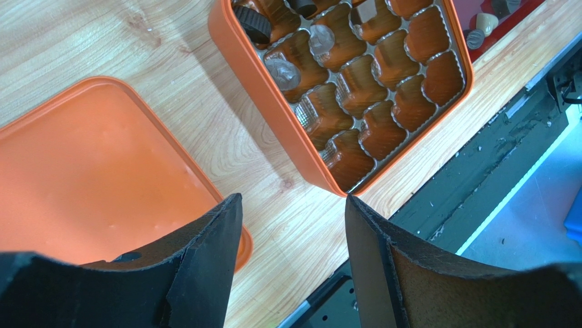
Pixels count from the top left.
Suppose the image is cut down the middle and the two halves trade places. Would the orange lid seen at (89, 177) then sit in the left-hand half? No.
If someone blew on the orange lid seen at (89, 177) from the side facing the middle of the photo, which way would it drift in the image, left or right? Left.
